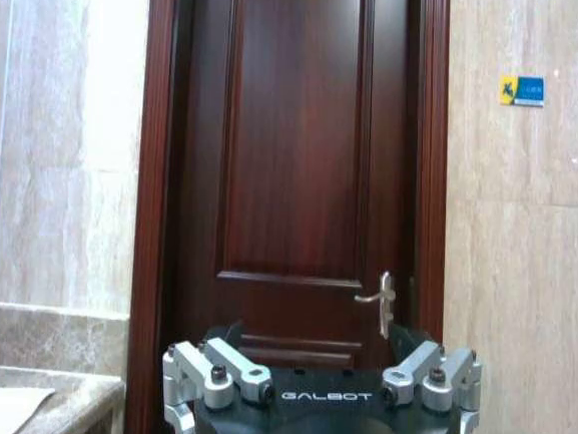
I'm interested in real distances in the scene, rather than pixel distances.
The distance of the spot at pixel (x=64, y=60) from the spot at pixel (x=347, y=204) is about 85.6cm.
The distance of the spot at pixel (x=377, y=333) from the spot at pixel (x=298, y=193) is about 38.8cm.
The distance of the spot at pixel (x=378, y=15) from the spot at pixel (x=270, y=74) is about 36.1cm.
